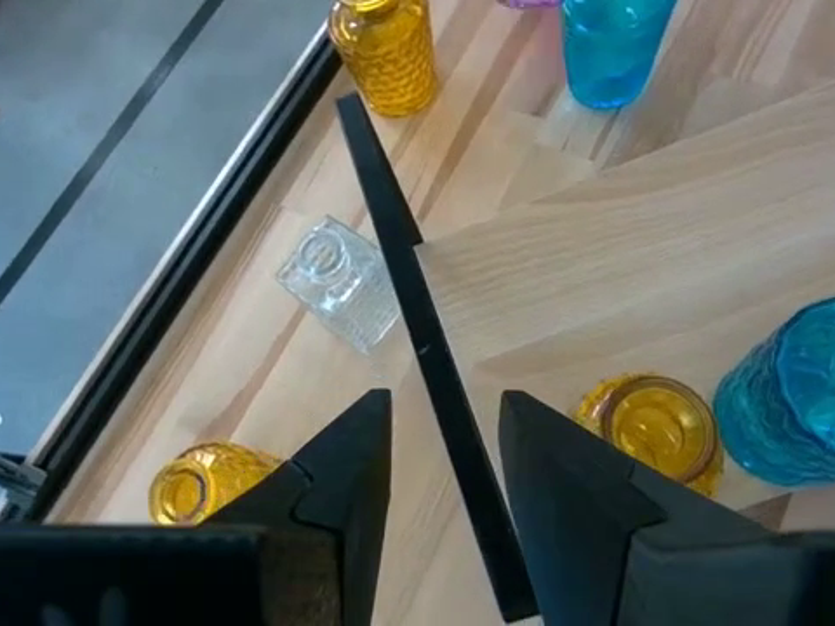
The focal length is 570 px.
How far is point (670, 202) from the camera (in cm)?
32.4
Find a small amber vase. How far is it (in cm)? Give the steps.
Pixel: (381, 32)
Edges: (341, 58), (432, 58)
Size in pixels = 432 - 341 = 91 px
Actual size ≈ 6.6 cm
Depth = focal length × actual size / size in pixels = 570 × 6.6 / 91 = 41.3 cm
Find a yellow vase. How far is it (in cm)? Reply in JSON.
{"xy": [644, 411], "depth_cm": 18.5}
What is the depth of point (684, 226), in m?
0.317
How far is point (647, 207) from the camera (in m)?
0.326
